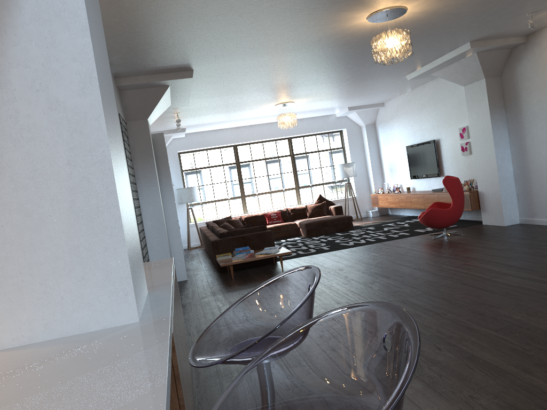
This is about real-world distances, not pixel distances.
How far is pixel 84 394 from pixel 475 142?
855 cm

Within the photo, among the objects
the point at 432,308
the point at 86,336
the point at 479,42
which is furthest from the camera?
the point at 479,42

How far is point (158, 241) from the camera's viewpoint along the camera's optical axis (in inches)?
274

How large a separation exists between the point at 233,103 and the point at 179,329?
7.12m

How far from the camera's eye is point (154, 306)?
2.13 m

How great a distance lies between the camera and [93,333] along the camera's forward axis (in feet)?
5.97

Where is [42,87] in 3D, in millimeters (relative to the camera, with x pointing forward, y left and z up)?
(1814, 885, 451)

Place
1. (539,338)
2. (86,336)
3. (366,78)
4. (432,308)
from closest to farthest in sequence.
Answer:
1. (86,336)
2. (539,338)
3. (432,308)
4. (366,78)

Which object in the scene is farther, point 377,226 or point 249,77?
point 377,226

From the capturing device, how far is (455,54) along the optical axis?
7573mm

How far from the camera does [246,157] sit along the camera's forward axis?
13.1 meters

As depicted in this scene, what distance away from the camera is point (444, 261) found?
6.11 metres

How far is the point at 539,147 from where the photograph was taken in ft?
24.5

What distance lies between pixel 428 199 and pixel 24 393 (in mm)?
9744

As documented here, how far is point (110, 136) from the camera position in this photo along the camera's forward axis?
1.97m

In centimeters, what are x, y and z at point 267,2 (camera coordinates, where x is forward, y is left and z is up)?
(439, 5, 188)

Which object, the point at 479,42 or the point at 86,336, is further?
the point at 479,42

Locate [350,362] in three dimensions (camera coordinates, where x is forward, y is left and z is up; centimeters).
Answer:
(114, -18, -38)

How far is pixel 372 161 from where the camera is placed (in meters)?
13.2

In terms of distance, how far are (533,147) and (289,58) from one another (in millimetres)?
4247

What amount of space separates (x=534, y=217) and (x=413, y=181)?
156 inches

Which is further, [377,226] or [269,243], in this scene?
[377,226]

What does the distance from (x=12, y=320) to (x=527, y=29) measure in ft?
24.9
